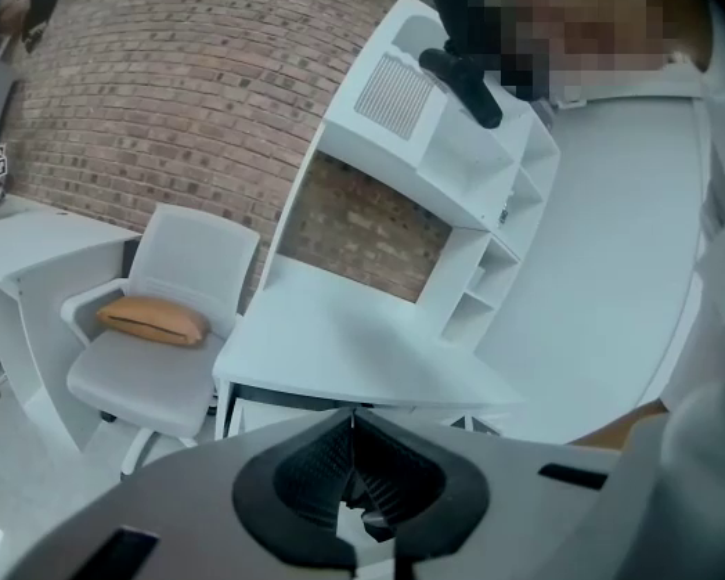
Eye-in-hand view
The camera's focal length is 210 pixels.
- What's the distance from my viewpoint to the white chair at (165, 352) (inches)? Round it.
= 20
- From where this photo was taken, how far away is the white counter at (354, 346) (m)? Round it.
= 0.50
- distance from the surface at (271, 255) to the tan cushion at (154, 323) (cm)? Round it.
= 46
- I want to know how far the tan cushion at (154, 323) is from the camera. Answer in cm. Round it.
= 48
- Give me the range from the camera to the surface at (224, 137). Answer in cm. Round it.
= 60
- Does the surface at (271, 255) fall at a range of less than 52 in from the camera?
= Yes.
